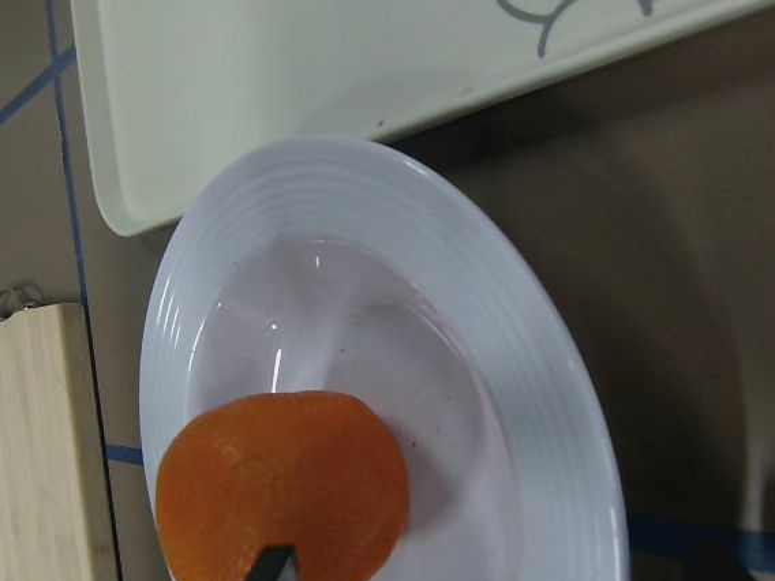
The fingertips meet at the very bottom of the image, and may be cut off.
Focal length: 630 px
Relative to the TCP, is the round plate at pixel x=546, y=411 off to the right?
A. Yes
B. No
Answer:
A
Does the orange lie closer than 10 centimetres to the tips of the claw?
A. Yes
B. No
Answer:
A
